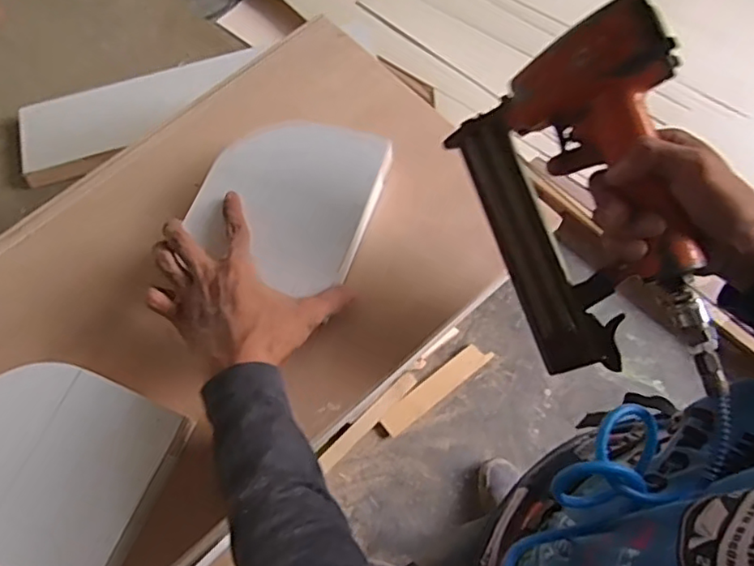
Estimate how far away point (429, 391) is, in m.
1.45
